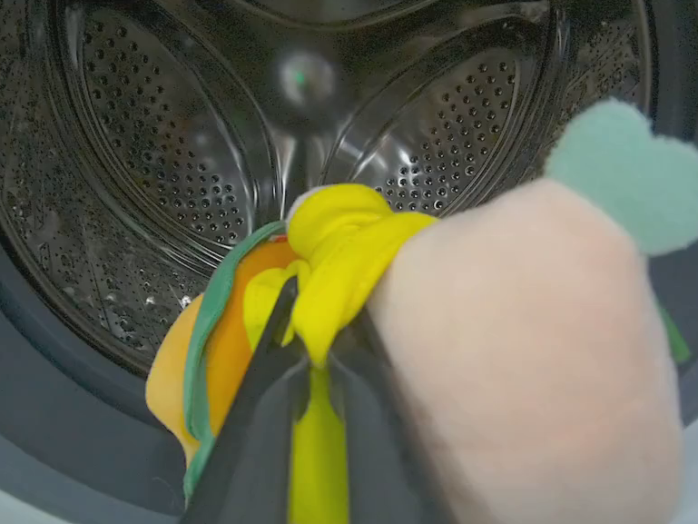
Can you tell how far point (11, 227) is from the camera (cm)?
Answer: The depth is 21.0 cm.
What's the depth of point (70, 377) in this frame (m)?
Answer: I'd estimate 0.218 m.
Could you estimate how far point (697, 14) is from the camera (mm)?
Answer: It's about 140 mm away.
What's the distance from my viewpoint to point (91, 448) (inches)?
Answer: The depth is 7.9 in.
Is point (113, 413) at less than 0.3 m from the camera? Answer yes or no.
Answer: yes
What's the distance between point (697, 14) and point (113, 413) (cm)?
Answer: 29.7 cm or so.
